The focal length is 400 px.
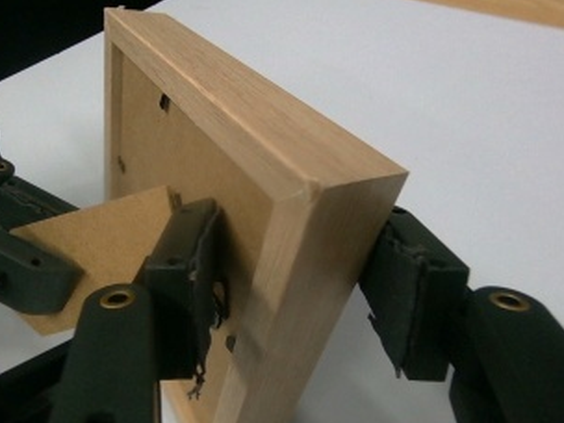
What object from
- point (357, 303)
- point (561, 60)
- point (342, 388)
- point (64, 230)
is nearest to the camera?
point (64, 230)

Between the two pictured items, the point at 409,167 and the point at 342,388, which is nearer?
the point at 342,388

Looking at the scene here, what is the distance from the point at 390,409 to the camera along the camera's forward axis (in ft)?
0.492

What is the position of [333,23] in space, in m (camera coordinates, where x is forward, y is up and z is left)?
(0.357, 0.164, -0.044)

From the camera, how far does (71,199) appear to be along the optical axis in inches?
10.02

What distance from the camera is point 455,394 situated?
7.0 centimetres

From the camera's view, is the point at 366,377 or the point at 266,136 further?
the point at 366,377

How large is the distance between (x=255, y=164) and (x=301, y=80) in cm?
25.0

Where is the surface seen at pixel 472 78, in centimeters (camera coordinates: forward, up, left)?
(27.3, 8.6, -12.3)

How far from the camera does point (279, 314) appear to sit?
0.073 meters

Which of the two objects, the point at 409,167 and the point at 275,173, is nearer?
the point at 275,173

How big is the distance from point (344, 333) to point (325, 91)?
0.591ft

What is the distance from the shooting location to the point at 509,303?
69 millimetres

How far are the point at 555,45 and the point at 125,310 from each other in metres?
0.328

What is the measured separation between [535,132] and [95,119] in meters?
0.303

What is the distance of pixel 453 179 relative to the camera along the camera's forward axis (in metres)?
0.219

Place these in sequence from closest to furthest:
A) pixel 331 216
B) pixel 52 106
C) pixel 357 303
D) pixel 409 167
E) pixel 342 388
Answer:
pixel 331 216 → pixel 342 388 → pixel 357 303 → pixel 409 167 → pixel 52 106

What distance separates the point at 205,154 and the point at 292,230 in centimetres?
3.9

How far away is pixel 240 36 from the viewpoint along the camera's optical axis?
1.210ft

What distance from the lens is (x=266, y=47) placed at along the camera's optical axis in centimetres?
34.7

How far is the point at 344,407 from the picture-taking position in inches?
5.99

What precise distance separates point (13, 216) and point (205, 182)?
0.090 m

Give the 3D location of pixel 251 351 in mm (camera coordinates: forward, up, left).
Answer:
(81, -28, 6)
